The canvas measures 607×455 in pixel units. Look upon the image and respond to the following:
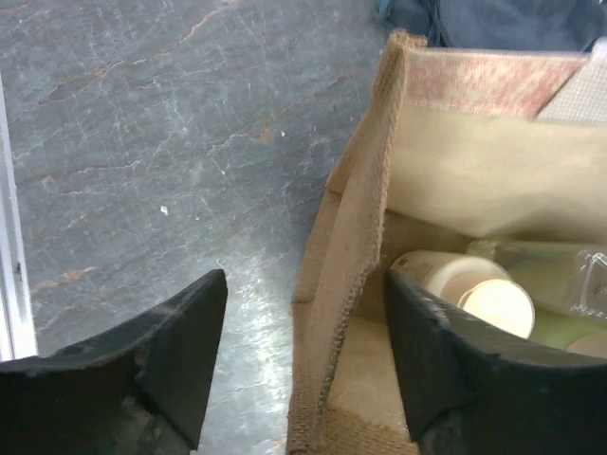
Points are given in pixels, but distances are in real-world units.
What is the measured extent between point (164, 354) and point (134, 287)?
0.327 m

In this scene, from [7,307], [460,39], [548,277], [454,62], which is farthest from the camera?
[7,307]

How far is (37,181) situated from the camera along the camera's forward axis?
1.236 feet

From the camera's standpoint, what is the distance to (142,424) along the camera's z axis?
0.243ft

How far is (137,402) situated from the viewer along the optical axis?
0.236 ft

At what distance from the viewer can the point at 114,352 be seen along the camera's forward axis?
7.2cm

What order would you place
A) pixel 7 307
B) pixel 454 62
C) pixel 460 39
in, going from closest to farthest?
pixel 454 62, pixel 460 39, pixel 7 307

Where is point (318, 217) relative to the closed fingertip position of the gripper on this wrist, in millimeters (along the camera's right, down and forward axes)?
(11, -29, 227)

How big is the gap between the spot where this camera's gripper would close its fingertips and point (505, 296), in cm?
14.6

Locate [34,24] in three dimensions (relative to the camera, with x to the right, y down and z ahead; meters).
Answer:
(-0.285, -0.210, 0.380)

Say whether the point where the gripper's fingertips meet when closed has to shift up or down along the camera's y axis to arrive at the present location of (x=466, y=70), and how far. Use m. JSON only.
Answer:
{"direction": "up", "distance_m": 0.076}

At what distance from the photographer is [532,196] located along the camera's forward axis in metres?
0.247

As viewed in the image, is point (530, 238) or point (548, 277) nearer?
point (548, 277)

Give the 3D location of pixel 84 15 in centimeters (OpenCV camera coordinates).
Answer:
(-23.4, -22.0, 38.1)

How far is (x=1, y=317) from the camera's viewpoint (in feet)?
1.231

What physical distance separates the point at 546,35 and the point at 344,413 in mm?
379

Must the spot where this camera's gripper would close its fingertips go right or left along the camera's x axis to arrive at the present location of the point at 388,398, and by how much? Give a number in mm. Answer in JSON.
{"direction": "right", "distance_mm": 39}

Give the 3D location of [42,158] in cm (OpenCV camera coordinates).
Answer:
(-27.6, -7.0, 37.7)

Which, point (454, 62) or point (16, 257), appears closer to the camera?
point (454, 62)

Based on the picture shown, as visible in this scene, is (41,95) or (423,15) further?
(41,95)

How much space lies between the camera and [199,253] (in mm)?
378

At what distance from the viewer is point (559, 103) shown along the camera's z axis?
147 millimetres

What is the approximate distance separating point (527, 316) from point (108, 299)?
14.63 inches

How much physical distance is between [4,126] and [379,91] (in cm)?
41.6

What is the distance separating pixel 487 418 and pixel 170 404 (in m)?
0.070

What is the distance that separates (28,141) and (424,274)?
0.408 m

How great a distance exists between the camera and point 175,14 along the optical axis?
38.3 cm
